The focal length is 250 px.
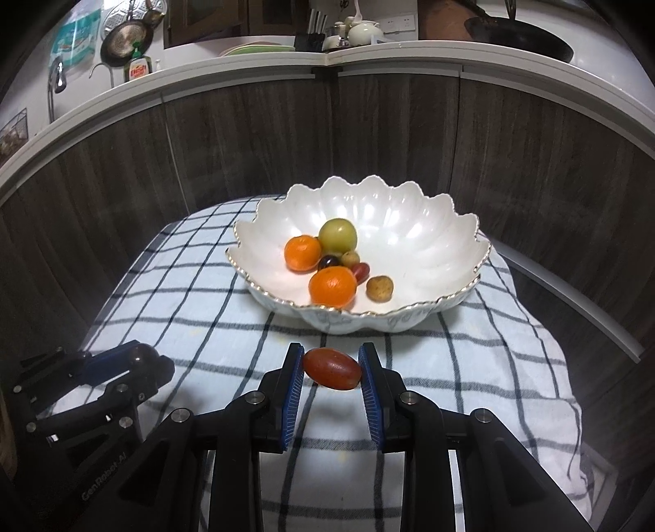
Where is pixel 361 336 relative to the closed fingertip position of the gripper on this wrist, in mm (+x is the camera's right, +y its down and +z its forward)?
(29, 15, 106)

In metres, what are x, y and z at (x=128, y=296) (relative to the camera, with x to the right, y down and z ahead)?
(-0.298, 0.022, 0.284)

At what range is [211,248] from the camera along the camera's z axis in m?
0.365

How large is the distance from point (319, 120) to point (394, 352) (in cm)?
65.7

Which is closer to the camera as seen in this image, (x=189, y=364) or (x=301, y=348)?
(x=301, y=348)

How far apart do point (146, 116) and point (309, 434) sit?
608 millimetres

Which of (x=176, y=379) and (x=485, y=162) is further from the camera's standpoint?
(x=485, y=162)

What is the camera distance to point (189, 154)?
448 millimetres

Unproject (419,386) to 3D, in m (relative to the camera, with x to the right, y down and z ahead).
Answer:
(0.074, 0.087, 0.188)

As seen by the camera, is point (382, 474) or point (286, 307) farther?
point (286, 307)

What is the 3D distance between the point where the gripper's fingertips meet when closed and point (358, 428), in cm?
8.4

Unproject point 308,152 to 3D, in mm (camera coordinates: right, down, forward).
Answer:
(-61, -368, 651)

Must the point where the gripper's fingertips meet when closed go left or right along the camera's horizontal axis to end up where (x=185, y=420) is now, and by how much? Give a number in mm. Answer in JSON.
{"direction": "left", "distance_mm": 46}

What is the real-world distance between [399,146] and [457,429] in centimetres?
58.7

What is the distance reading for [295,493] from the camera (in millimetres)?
127

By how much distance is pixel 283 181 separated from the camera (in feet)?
2.136

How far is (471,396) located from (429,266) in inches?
6.59

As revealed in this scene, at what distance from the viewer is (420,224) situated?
333 mm

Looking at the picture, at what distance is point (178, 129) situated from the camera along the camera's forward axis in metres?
0.397

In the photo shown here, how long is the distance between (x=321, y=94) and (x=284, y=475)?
78.4 centimetres

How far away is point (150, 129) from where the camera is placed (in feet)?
1.161

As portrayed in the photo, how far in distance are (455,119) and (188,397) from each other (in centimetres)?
59.0

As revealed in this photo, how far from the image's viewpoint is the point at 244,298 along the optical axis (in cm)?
28.3

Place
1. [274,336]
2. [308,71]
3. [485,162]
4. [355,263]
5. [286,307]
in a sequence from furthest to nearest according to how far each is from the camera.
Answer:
[308,71]
[485,162]
[355,263]
[274,336]
[286,307]

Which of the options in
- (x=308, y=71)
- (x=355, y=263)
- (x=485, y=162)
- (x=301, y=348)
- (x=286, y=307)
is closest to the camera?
(x=301, y=348)

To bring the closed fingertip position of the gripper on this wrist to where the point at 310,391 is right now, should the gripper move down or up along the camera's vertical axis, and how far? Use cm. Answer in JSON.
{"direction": "down", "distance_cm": 5.4}

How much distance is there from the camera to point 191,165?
1.523 ft
